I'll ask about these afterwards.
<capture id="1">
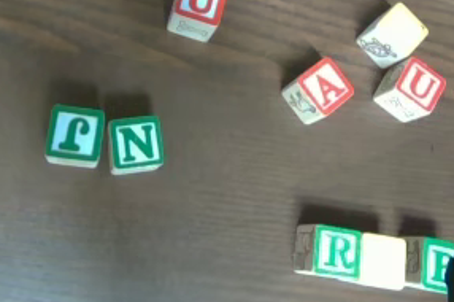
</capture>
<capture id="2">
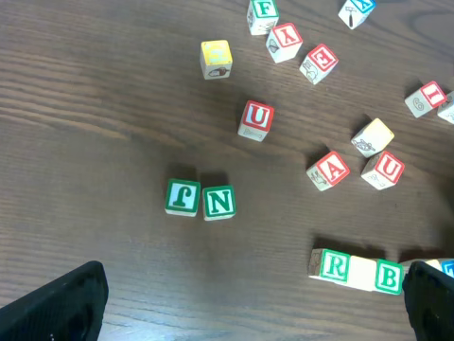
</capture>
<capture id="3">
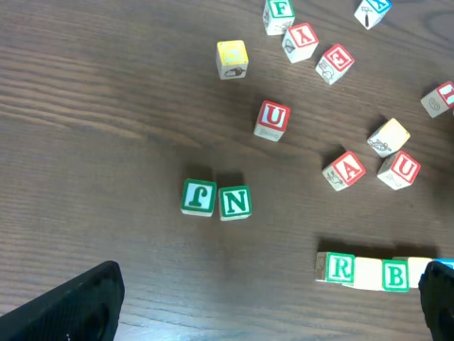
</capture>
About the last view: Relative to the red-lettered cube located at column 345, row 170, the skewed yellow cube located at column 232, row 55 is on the left in the image.
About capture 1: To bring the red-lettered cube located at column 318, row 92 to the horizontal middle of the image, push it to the left.
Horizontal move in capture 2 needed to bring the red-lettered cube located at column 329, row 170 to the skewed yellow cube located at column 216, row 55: left.
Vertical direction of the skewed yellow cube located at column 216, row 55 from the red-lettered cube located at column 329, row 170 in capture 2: up
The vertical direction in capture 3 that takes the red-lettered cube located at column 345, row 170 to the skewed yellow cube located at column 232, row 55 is up.
